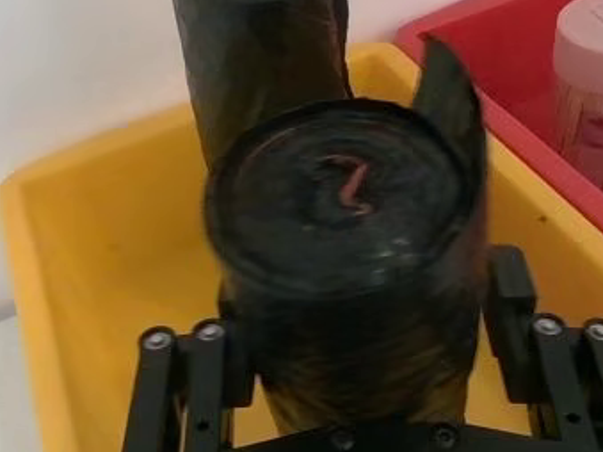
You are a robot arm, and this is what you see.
is the yellow bin at (91, 250) closer than 51 centimetres to the camera
True or false?
true
what depth is the garbage bag at (347, 241) at
[centimetres] No need to be exact. Digits only.
12
How long would a straight line from the garbage bag at (347, 241) to the yellow bin at (91, 250) be? [centimetres] No need to be exact. Digits only.
20
Say which is more distant from the camera: the spot at (171, 166) or the spot at (203, 0).
spot at (171, 166)
Depth to the spot at (216, 91), please. [centimetres] No need to be exact. Digits only.
20
